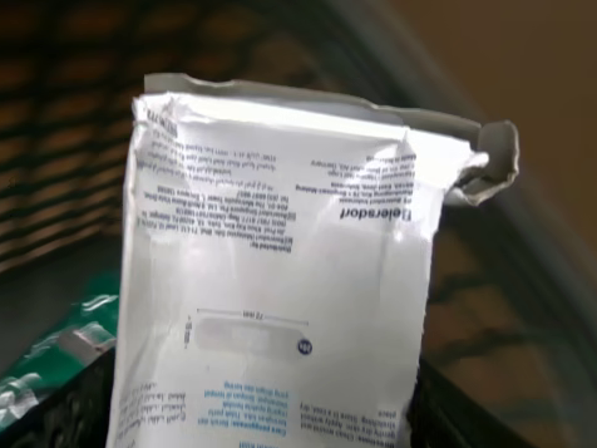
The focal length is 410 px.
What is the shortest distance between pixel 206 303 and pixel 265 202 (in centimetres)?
2.5

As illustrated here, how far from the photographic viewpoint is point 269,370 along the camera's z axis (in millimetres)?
87

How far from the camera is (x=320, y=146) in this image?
0.293 ft

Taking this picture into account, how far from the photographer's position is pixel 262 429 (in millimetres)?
85

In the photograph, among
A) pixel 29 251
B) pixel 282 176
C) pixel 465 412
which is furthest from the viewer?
pixel 29 251

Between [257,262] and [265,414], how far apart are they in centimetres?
3.2

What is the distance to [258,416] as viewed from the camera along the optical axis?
86mm

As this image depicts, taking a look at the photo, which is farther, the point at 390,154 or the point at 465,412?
the point at 390,154

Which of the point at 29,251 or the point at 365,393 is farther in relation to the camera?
the point at 29,251

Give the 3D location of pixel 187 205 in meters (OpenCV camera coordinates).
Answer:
(-0.024, -0.004, 0.086)

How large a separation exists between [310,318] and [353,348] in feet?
0.036

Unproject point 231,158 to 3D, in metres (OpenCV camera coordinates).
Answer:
(-0.015, -0.014, 0.087)

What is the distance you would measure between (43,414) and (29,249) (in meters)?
0.220

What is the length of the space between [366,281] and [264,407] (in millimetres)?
35

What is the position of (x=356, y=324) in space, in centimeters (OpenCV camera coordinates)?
(1.2, 2.2, 8.9)

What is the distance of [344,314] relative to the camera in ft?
0.293

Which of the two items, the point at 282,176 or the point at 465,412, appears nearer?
the point at 465,412

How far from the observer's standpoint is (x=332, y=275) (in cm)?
9.0

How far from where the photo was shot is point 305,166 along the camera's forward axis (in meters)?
0.089

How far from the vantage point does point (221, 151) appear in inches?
3.40

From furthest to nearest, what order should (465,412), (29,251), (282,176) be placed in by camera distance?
1. (29,251)
2. (282,176)
3. (465,412)

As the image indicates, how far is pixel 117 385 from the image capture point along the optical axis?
0.072m
